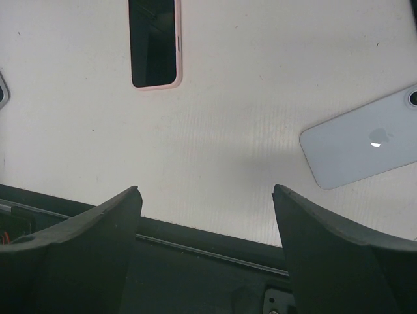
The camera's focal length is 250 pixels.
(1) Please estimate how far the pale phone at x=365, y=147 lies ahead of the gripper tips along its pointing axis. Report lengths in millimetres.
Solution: 96 mm
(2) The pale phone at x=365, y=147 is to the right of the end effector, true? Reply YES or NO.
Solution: YES
